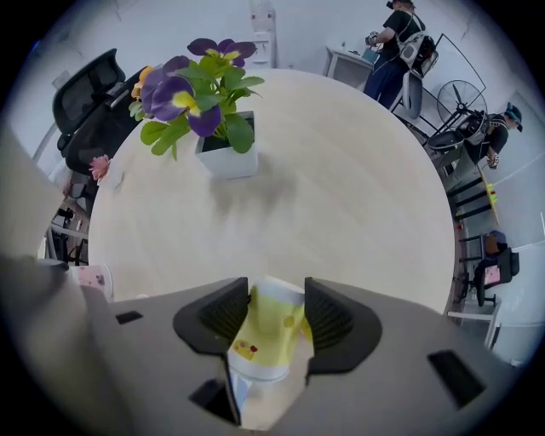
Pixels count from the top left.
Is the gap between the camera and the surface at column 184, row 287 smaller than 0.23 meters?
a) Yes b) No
a) Yes
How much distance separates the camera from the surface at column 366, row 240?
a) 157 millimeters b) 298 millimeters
a) 157 millimeters
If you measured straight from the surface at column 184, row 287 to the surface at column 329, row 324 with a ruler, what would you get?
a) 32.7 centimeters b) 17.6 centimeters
b) 17.6 centimeters
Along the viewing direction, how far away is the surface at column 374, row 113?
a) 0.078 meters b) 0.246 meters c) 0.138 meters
b) 0.246 meters
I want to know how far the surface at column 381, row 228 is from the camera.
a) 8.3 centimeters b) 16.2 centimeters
b) 16.2 centimeters
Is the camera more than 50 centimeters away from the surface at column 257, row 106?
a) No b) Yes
a) No
